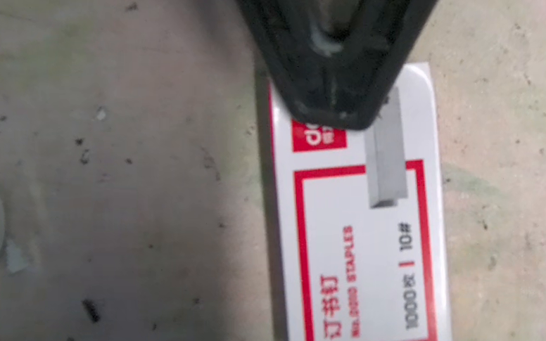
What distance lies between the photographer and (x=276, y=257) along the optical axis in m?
0.102

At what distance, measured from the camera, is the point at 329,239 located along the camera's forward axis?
9.0 cm

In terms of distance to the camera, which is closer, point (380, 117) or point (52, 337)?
point (380, 117)

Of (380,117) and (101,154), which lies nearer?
(380,117)

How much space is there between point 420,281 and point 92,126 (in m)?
0.072

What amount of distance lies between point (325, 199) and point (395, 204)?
1.3 centimetres

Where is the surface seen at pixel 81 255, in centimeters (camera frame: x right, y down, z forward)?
(-3.6, 1.6, 11.2)

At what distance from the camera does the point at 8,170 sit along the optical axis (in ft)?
0.376

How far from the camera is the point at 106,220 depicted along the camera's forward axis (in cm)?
11.0

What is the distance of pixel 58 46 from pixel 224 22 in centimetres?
3.3

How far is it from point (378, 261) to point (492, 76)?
0.043 meters

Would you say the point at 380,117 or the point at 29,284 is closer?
the point at 380,117

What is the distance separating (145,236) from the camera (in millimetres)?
109

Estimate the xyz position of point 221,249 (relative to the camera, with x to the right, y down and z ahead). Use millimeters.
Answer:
(-9, 15, 105)

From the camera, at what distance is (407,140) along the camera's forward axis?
8.7 cm

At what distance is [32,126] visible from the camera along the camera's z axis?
11.3cm

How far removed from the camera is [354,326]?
0.090 m

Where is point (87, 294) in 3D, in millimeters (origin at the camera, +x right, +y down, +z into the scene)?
(-34, 23, 112)

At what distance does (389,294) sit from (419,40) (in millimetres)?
48

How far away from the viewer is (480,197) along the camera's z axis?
92 millimetres

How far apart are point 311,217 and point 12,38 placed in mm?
70
